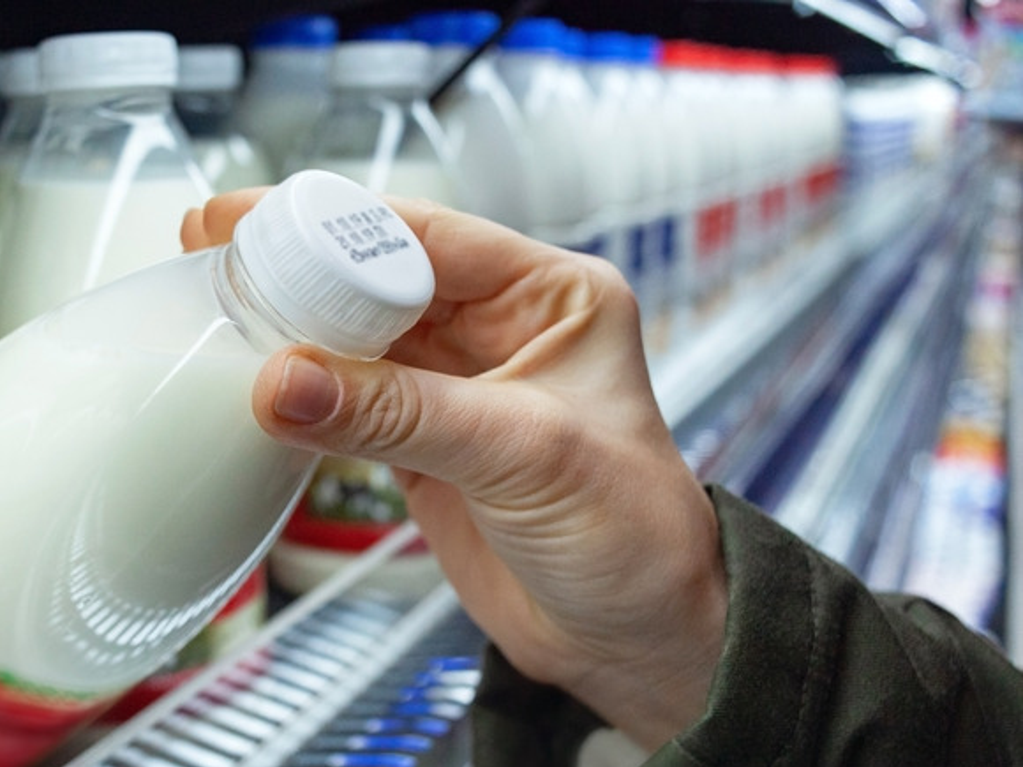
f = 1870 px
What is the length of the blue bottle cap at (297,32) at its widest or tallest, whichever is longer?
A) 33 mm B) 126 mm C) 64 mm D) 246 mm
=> A)
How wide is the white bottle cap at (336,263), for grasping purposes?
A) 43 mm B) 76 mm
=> A)
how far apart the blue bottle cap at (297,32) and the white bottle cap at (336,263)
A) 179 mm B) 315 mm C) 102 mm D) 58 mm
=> B)
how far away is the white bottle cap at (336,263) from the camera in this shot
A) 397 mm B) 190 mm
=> A)
